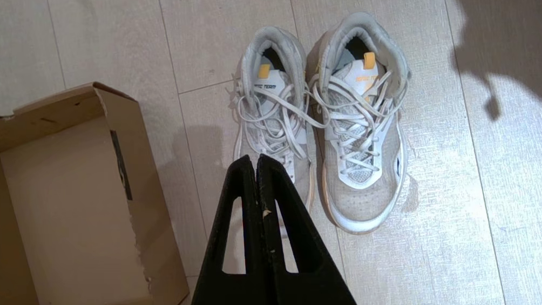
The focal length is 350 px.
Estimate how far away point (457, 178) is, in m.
0.469
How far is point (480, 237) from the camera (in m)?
0.466
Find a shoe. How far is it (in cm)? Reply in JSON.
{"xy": [360, 80], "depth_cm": 42.6}
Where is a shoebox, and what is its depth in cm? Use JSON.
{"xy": [31, 208], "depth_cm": 65.5}
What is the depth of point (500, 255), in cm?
46.1
